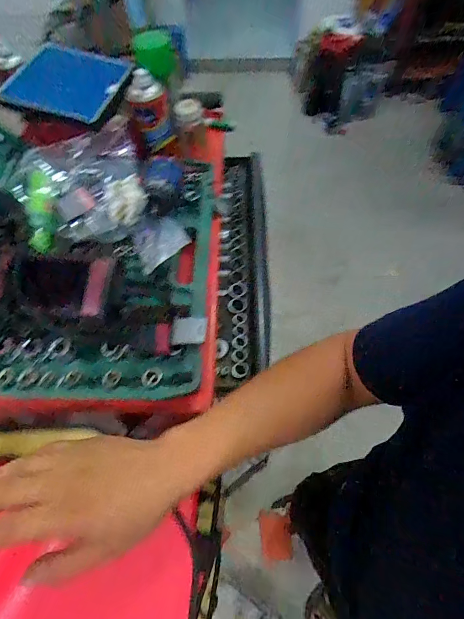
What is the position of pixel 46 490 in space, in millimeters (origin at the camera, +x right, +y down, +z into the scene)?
(-142, 138, 252)

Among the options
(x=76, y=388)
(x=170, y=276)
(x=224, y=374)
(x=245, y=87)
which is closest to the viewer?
(x=76, y=388)

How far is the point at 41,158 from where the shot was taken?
0.574 metres

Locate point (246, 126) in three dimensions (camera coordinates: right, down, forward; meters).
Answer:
(0.047, -0.577, 1.042)

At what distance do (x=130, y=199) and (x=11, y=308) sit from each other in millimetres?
236

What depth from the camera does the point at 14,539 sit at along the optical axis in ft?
0.760

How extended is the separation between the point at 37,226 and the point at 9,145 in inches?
8.07

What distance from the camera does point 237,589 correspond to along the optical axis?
3.529ft

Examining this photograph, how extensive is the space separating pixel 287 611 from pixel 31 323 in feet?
3.996

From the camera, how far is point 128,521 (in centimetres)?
25.4

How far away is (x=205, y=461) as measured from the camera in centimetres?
29.1

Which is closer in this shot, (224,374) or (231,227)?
(224,374)

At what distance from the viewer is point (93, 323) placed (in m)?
0.464

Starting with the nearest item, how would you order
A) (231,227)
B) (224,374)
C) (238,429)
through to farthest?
(238,429) < (224,374) < (231,227)

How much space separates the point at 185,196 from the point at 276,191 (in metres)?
0.309

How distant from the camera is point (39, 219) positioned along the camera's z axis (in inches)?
20.69

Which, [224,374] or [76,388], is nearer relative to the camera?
[76,388]

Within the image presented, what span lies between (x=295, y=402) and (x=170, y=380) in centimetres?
18.3

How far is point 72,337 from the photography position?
467 millimetres

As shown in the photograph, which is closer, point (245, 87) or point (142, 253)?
point (142, 253)

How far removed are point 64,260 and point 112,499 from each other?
0.372m

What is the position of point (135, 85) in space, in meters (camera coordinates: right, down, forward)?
(-0.161, -0.373, 0.550)

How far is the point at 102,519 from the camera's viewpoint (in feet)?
0.812
